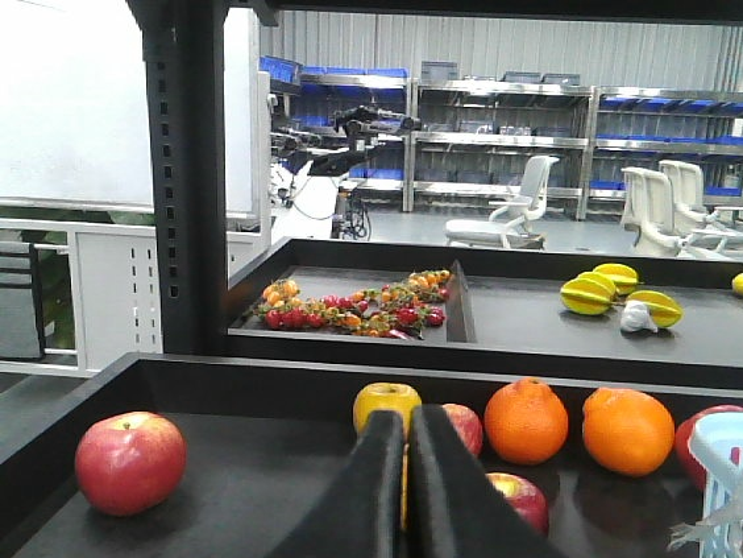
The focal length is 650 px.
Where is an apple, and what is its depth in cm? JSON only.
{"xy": [133, 454], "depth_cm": 57.7}
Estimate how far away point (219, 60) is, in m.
0.803
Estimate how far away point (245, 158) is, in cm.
148.4
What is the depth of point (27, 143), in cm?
173.4
